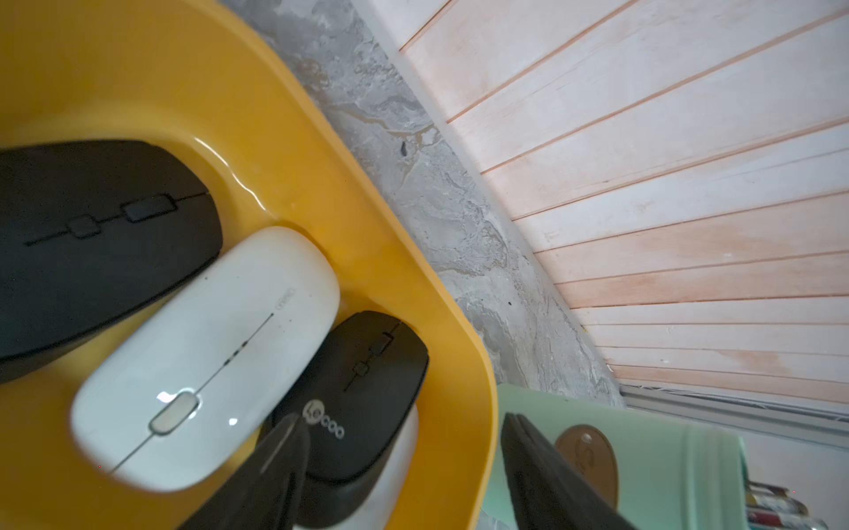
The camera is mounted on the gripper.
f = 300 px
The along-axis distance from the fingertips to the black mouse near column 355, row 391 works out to 3.6 centimeters.
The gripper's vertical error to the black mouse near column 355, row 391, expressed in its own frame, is 2.4 centimeters down.
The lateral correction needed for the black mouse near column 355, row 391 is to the left.
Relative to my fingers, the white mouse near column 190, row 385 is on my left.
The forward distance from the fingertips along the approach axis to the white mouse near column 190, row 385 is 1.0 centimeters.
